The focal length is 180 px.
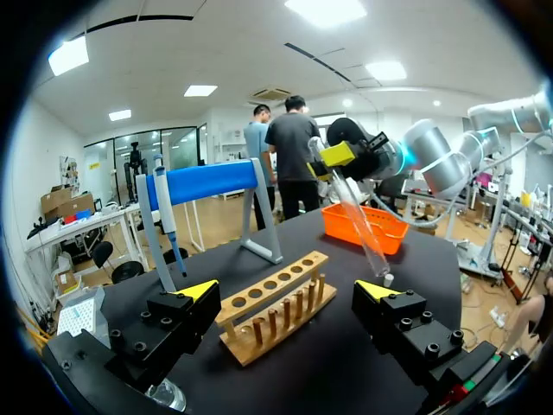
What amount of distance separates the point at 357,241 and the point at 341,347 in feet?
1.26

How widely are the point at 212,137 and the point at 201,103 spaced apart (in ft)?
3.32

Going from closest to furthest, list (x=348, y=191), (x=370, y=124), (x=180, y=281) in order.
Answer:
(x=348, y=191) → (x=180, y=281) → (x=370, y=124)

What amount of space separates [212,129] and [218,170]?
15.549ft

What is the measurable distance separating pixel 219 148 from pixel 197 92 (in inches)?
68.86

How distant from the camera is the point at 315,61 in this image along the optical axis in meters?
2.10

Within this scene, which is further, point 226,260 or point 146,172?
point 146,172

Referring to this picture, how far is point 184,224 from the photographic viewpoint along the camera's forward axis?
296.0 cm

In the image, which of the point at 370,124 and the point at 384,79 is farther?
the point at 370,124

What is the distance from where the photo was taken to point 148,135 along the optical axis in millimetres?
3936

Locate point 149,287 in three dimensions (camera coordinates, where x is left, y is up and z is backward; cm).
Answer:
(34.7, -18.1, -34.8)

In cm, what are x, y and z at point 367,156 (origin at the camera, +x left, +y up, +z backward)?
(-12.2, 9.0, -24.4)

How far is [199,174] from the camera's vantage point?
34.3 centimetres

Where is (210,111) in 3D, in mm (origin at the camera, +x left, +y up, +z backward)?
(2040, 2830, -4083)

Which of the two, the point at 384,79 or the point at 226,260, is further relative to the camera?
the point at 384,79

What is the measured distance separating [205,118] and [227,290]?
215.97 inches

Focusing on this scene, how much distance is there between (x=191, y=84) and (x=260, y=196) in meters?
3.56

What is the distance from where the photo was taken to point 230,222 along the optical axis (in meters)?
2.96

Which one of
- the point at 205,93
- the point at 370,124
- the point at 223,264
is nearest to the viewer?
the point at 223,264

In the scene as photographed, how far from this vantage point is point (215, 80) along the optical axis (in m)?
2.53

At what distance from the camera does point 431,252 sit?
468 millimetres

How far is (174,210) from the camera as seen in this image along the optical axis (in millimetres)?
3833

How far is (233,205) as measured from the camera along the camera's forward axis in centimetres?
396.6
